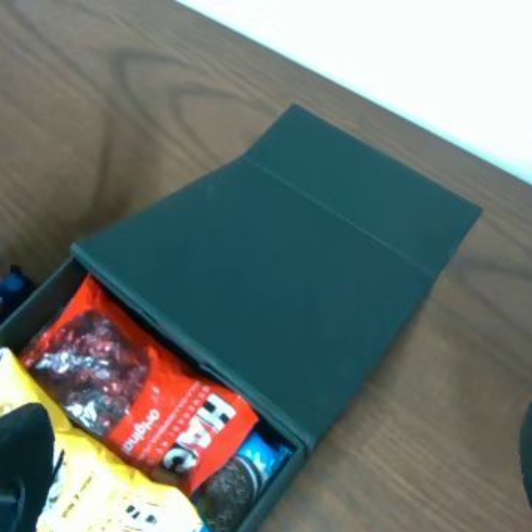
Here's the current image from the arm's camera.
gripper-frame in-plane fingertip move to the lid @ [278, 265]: 2 mm to the left / 75 mm down
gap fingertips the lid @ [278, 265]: 258 mm
